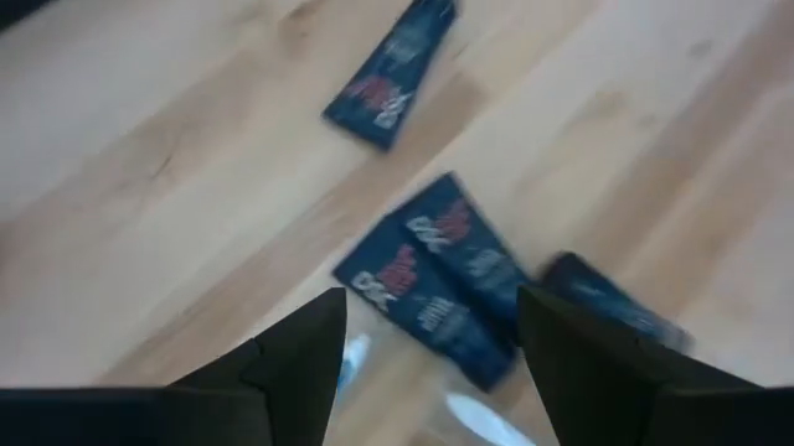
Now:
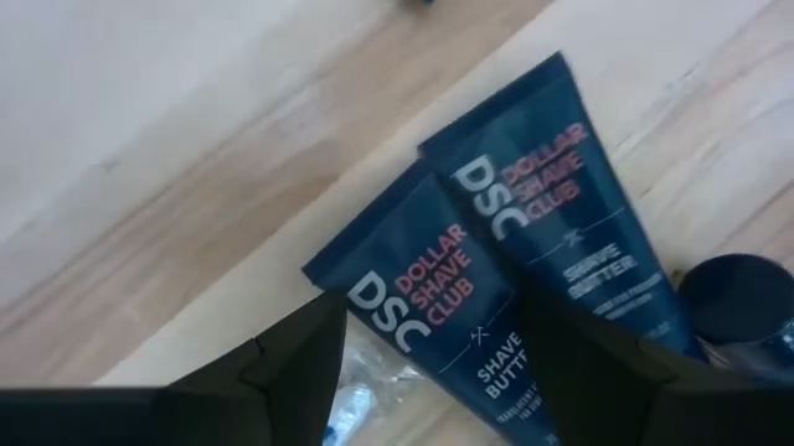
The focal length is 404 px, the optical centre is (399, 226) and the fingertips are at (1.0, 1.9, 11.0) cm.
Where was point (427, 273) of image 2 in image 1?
[393, 270]
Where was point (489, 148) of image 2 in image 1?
[424, 211]
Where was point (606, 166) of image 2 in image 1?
[477, 218]
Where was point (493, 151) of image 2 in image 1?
[423, 213]
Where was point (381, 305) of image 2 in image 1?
[370, 287]
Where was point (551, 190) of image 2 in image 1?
[456, 229]
